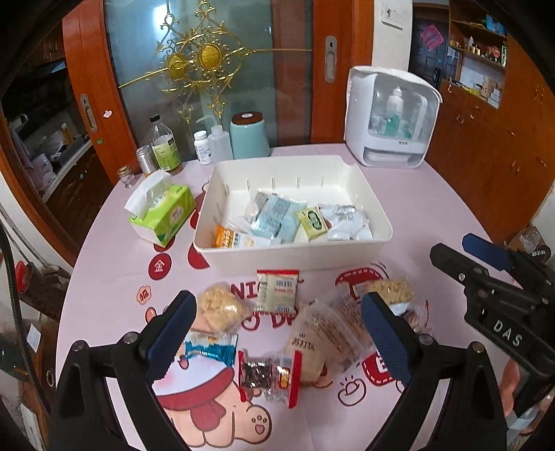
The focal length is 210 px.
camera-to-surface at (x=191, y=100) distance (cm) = 52.6
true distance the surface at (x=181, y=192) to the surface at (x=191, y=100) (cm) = 34.3
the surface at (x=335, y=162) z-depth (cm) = 46.4
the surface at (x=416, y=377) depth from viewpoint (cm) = 4.7
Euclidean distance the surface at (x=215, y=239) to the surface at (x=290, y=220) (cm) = 15.1
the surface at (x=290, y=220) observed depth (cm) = 42.0
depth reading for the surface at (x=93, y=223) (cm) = 48.2
